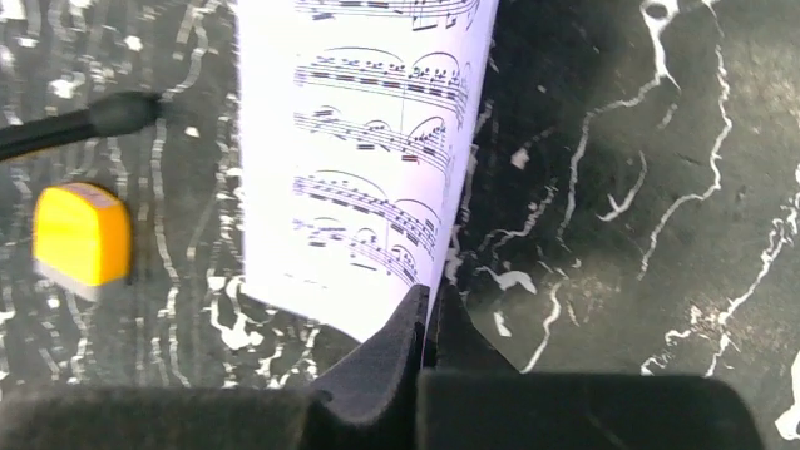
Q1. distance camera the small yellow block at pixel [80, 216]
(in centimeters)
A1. 26.1 centimeters

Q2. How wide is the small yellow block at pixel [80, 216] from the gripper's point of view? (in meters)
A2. 0.047 meters

